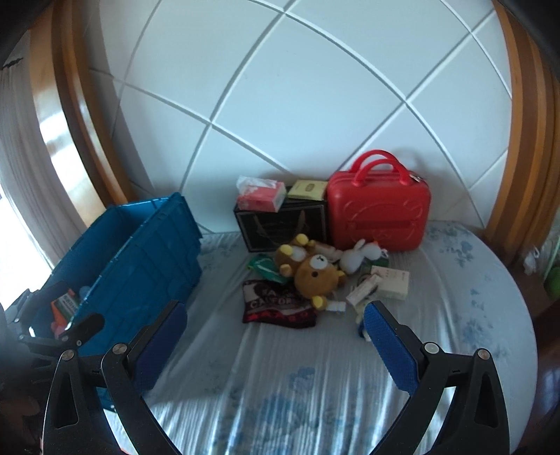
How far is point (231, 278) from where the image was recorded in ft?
2.204

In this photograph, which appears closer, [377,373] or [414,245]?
[377,373]

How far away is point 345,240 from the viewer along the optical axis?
594 millimetres

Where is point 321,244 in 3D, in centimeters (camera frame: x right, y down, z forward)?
(13.6, 1.7, 63.4)

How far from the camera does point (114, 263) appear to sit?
35.7 centimetres

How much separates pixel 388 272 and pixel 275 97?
57.9 cm

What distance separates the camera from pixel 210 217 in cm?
85.3

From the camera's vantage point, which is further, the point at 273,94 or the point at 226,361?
the point at 273,94

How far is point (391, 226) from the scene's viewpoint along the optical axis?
53.3 cm

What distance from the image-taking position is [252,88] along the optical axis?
504 millimetres

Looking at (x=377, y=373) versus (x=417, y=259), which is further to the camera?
(x=417, y=259)

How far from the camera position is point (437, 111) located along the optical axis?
422 mm

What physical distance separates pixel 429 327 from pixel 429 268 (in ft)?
0.642

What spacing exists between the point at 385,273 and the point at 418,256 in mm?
166

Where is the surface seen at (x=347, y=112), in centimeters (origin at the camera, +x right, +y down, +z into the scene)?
(20.2, -35.9, 50.9)

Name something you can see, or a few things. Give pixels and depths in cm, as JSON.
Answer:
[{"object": "black gift bag", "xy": [280, 224], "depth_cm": 64.2}, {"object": "red hard-shell mini suitcase", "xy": [378, 214], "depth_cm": 52.0}, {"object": "brown teddy bear", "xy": [315, 277], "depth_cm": 49.9}, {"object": "white plush rabbit", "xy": [361, 256], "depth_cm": 56.5}]

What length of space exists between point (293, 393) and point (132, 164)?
97.7 cm

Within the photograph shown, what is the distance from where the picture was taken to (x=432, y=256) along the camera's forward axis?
0.557 m
